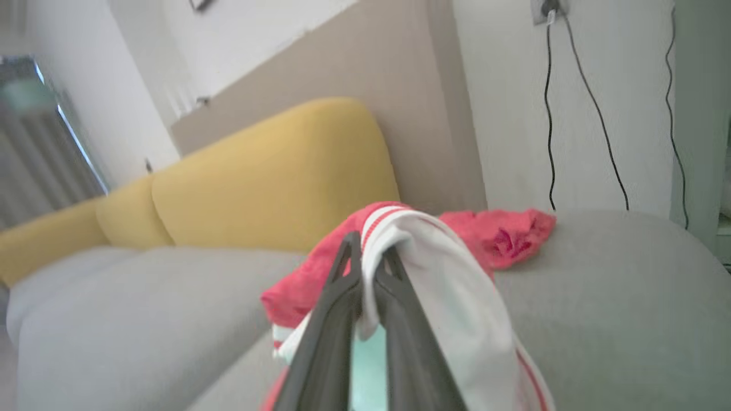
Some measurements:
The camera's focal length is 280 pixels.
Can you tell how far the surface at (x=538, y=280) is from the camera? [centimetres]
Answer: 32.6cm.
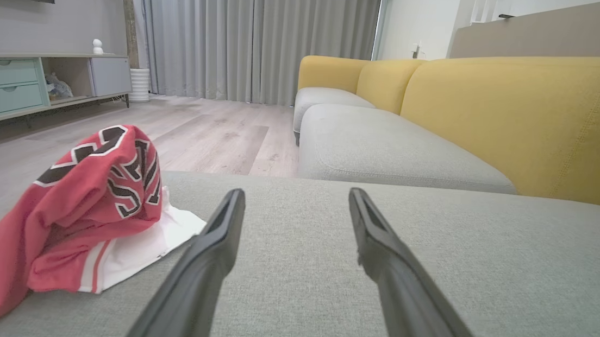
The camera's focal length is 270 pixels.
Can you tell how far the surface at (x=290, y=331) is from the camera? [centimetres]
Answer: 20.3cm.
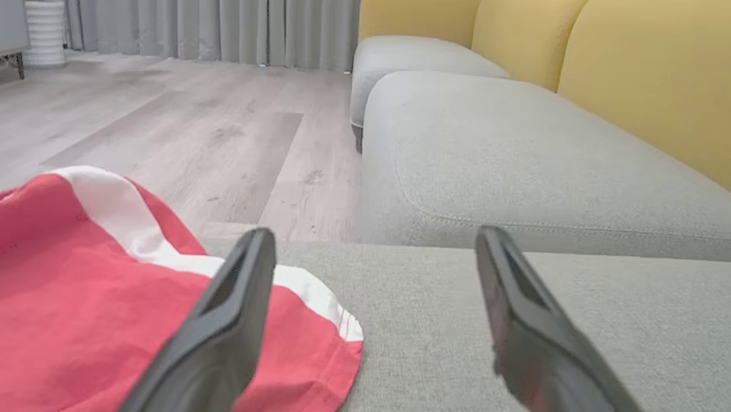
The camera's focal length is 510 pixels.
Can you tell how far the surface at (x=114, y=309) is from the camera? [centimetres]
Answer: 26.7cm.
